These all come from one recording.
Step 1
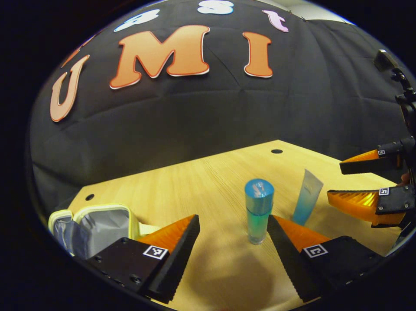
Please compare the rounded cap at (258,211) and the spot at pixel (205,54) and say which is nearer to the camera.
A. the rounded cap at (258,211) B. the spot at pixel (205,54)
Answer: A.
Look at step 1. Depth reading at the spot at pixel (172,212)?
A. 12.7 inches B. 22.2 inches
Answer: A.
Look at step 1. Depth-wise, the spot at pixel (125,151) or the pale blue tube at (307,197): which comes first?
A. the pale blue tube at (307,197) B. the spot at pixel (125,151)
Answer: A.
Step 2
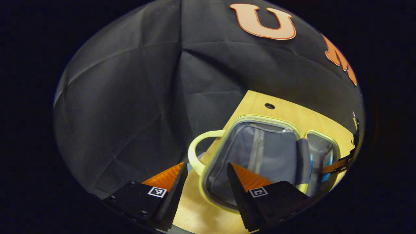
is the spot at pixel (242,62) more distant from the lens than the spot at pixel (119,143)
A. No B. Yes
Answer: B.
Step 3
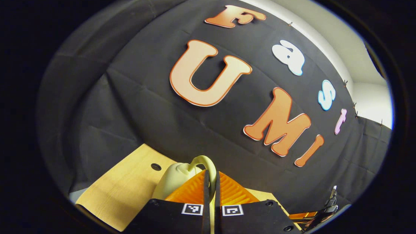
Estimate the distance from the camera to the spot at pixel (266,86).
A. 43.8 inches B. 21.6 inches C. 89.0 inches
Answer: B.
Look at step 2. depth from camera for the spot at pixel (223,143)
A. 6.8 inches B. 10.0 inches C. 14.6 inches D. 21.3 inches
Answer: B.
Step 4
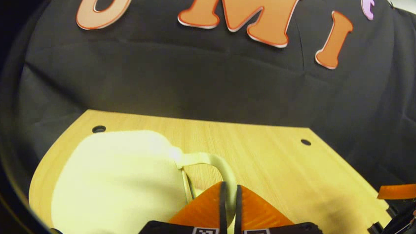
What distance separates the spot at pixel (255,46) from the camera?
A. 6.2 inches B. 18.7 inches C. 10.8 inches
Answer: B.
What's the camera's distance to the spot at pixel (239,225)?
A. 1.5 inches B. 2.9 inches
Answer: B.
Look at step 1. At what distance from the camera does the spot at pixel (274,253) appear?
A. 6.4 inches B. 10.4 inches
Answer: A.
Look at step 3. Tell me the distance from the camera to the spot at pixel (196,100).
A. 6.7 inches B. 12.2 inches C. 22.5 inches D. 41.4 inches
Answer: C.
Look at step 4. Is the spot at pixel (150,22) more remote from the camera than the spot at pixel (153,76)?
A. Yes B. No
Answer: B.
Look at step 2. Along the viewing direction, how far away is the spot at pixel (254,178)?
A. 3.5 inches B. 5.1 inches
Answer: A.
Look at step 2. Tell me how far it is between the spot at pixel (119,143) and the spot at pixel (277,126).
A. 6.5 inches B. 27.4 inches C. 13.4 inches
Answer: B.
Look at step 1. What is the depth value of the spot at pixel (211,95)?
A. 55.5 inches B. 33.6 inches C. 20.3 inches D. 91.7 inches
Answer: C.
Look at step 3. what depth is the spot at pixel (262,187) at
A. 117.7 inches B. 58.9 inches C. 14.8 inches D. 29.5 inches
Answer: D.
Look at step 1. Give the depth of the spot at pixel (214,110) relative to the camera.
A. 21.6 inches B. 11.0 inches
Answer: A.
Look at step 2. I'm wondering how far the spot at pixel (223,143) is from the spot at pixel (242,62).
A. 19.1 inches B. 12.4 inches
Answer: A.
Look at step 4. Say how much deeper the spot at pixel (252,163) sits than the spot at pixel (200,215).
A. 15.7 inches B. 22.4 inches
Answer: A.
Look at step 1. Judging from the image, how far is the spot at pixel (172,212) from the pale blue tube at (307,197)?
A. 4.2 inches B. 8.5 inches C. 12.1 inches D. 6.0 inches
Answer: C.
